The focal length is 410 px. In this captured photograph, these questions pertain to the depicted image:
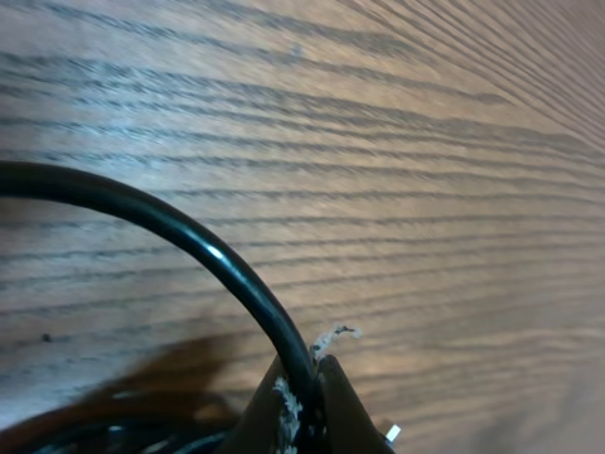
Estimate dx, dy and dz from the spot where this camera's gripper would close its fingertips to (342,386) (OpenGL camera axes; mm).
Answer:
(6, 5, 21)

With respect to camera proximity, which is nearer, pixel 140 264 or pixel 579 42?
pixel 140 264

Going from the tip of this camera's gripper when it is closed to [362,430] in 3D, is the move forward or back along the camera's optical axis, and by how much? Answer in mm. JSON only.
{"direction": "back", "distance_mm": 36}

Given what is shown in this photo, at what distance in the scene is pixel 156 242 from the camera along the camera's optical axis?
0.359 ft

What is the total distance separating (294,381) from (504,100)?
0.18 metres

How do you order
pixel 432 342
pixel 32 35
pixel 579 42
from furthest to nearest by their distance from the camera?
pixel 579 42, pixel 432 342, pixel 32 35

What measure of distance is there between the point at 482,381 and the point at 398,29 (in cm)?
18.2

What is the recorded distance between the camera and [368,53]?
0.14 meters

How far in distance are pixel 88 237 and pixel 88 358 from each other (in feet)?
0.10

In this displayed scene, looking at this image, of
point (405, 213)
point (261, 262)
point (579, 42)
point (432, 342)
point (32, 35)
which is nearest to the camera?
point (32, 35)

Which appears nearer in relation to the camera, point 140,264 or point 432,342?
point 140,264

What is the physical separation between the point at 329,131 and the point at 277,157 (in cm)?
2.2

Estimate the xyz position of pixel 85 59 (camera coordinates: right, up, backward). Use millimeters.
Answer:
(-50, 38, -95)

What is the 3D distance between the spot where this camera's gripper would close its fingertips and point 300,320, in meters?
0.05

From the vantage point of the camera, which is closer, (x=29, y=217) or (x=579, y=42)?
(x=29, y=217)

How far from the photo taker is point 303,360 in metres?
0.08

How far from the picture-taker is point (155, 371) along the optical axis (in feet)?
0.37

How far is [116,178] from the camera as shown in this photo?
10.2 centimetres

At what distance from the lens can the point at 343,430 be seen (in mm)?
60

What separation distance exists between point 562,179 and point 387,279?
15.4 cm

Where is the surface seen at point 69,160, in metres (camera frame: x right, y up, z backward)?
(-0.054, 0.015, -0.096)

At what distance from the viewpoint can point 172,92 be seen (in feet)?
0.35

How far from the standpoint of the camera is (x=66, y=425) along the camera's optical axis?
103 millimetres

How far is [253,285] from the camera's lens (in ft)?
0.26

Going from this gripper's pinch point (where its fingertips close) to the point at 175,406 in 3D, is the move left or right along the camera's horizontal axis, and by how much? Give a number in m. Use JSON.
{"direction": "left", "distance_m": 0.038}

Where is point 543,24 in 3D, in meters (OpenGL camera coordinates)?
(0.125, 0.104, -0.206)
